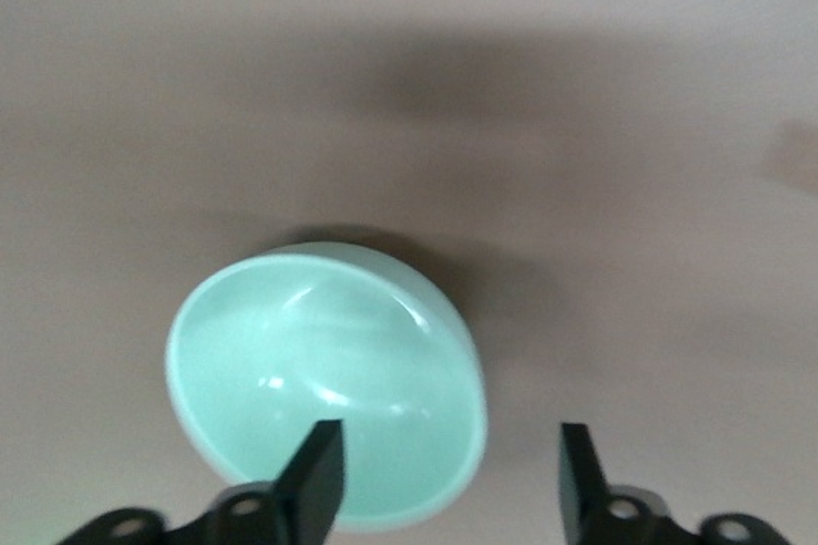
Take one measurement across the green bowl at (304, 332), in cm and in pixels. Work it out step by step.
Actual span ≈ 13.7 cm
Edges: (177, 312), (484, 444)
Span in pixels = sqrt((484 - 177)^2 + (444 - 312)^2) = 334 px
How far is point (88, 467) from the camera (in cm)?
36.2
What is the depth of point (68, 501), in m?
0.38
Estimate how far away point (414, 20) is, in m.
0.23
